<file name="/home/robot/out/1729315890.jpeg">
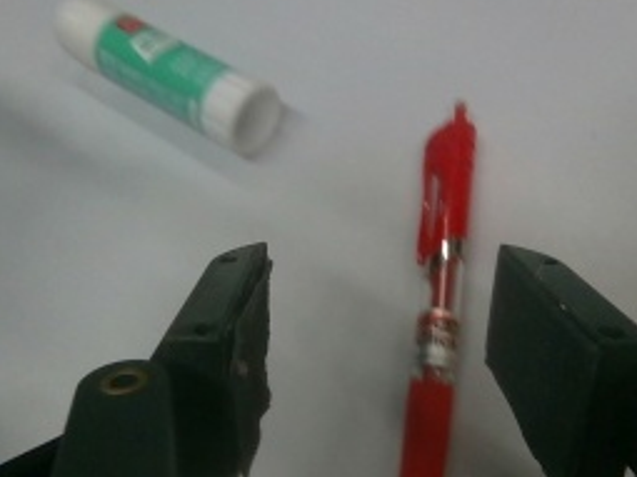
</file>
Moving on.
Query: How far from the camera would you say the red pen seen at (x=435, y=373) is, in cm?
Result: 14.1
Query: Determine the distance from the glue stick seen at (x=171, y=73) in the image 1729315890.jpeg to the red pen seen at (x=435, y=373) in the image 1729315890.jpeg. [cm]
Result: 13.1
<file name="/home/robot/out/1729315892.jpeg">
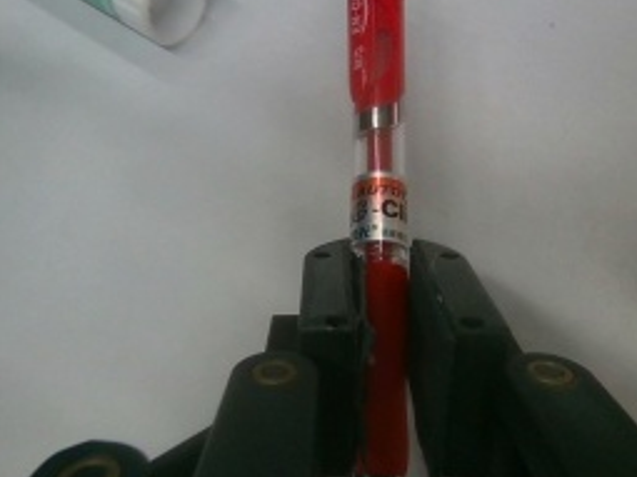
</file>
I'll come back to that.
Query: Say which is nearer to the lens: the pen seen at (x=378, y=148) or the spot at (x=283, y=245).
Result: pen seen at (x=378, y=148)
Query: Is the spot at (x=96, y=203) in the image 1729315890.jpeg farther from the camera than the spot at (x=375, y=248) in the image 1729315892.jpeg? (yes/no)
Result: Yes.
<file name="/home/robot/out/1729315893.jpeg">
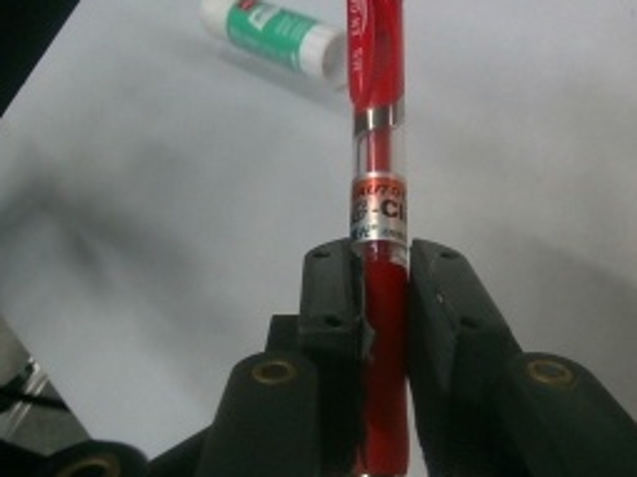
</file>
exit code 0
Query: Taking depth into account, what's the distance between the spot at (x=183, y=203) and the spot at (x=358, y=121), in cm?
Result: 19.2
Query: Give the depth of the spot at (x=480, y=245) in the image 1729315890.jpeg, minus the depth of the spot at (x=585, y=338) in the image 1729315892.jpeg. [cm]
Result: 3.8
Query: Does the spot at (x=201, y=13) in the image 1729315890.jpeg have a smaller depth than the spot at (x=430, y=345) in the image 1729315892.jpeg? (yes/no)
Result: No.
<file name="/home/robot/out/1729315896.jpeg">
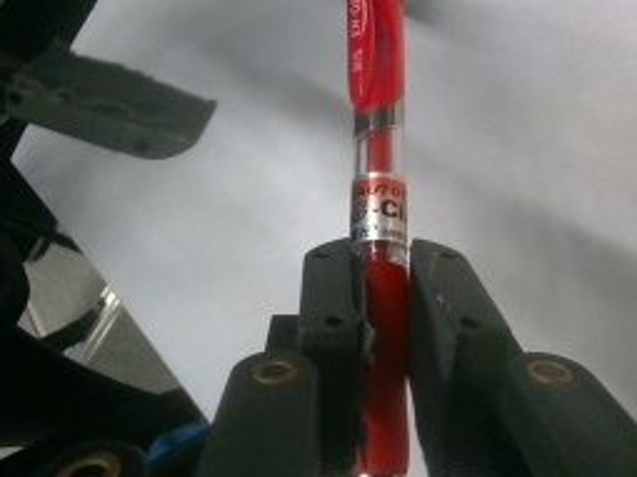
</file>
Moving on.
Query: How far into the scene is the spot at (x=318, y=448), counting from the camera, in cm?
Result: 6.0
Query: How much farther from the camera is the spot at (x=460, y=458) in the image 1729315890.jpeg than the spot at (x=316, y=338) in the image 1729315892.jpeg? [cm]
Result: 6.4
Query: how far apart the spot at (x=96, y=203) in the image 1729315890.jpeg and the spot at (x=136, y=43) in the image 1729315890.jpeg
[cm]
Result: 5.9
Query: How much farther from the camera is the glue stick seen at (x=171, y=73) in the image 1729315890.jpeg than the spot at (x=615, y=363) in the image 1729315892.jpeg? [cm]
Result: 6.4
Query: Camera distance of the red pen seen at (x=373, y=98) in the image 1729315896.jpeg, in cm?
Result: 10.0
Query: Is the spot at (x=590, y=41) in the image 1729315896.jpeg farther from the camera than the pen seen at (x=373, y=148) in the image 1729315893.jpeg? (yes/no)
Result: Yes.
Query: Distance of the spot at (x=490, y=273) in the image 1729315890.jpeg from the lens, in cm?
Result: 16.0
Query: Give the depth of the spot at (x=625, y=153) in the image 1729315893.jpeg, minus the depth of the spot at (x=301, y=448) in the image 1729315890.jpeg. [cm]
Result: 3.1
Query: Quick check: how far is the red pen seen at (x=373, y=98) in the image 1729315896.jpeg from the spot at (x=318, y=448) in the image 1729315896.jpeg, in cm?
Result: 6.4
